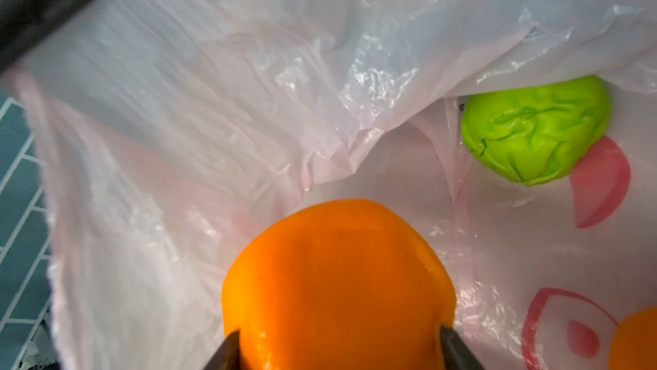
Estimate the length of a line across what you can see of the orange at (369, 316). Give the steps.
Physical size ≈ 6.2 cm
Opposite edges: (224, 316), (453, 316)
Apparent size = 453 - 224 = 229 px
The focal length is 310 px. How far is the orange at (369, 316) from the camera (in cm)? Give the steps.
Depth = focal length * physical size / apparent size = 310 * 6.2 / 229 = 8.4 cm
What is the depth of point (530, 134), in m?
0.171
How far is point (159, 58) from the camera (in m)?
0.093
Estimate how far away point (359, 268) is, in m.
0.085
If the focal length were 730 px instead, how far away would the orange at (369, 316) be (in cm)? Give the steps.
Depth = focal length * physical size / apparent size = 730 * 6.2 / 229 = 19.8 cm
